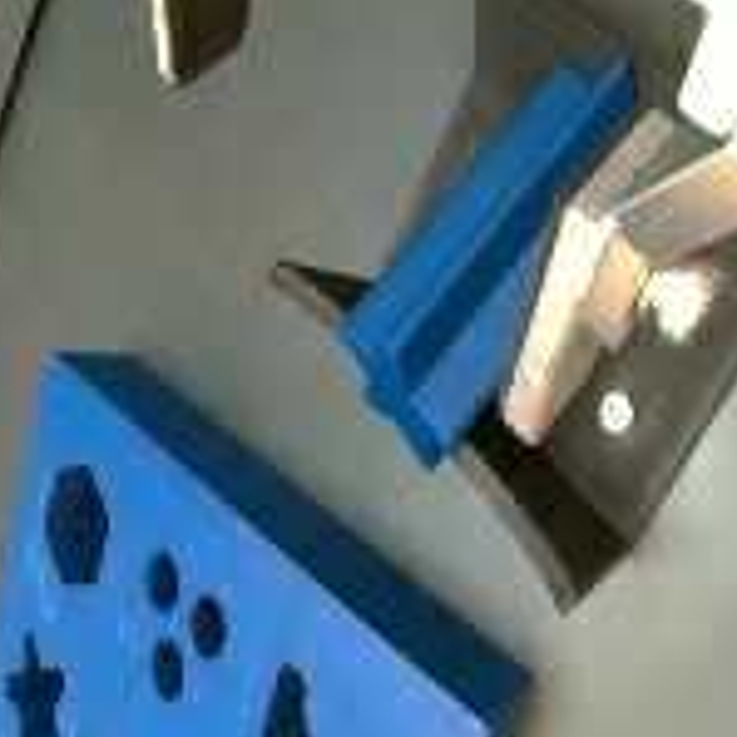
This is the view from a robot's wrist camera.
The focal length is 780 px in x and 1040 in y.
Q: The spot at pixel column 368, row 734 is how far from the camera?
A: The spot at pixel column 368, row 734 sits about 26.3 centimetres away.
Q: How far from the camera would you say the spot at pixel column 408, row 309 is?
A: 22.3 centimetres or so.
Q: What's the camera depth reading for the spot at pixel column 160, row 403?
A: It's roughly 35.0 centimetres from the lens.
